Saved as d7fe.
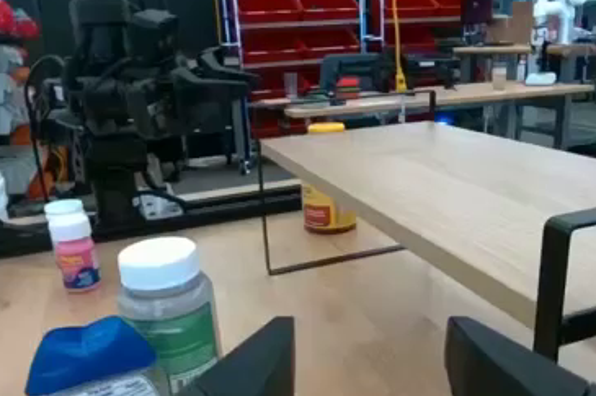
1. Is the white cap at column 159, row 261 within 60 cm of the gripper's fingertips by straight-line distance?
yep
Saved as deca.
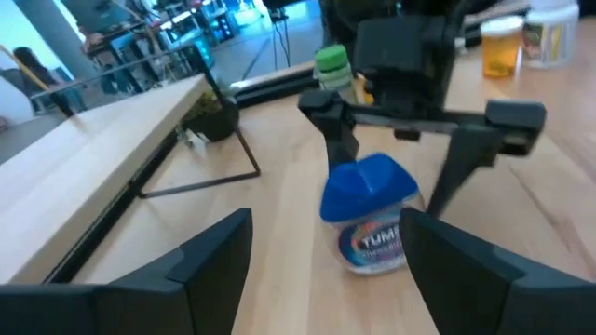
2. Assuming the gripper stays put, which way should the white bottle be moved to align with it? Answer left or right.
left
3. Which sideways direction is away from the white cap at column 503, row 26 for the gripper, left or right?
left
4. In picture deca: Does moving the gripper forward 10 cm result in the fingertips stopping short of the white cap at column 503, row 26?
yep
